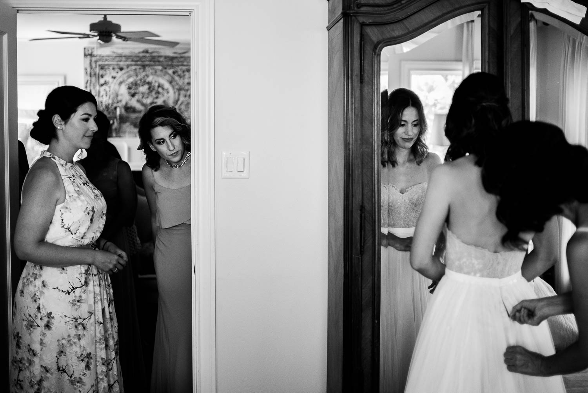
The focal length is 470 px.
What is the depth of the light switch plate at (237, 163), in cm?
202.1
